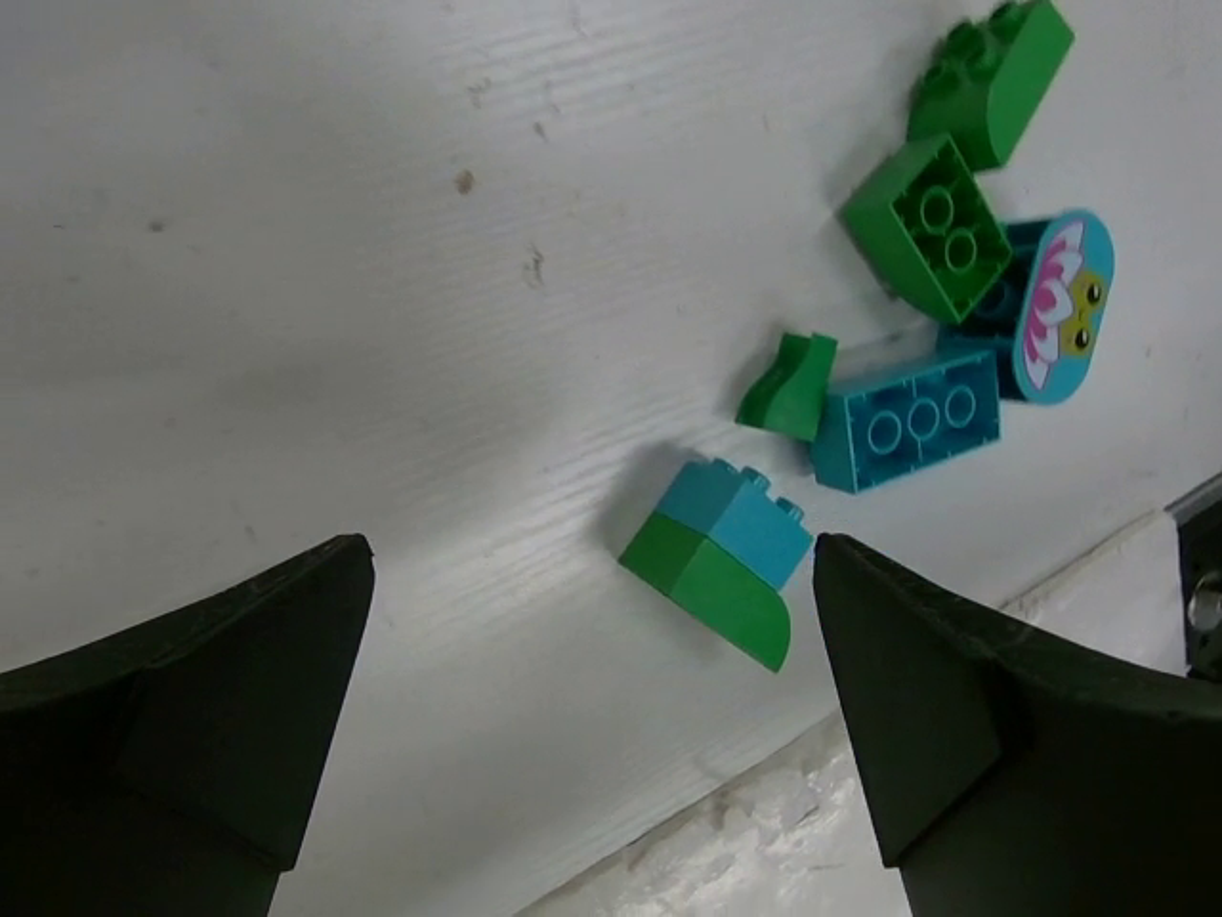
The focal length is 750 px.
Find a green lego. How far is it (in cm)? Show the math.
Position in the image: (694, 572)
Endpoints: (637, 532), (790, 641)
Apparent span = √((790 - 637)² + (641 - 532)²) = 188 px
True span ≈ 5.4 cm
Distance from the camera = focal length × true span / apparent span = 750 × 5.4 / 188 = 21.5 cm
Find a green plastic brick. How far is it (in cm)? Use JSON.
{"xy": [986, 81], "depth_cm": 21.5}
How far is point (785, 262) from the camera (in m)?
0.23
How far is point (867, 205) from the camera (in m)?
0.23
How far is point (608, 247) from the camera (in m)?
0.21
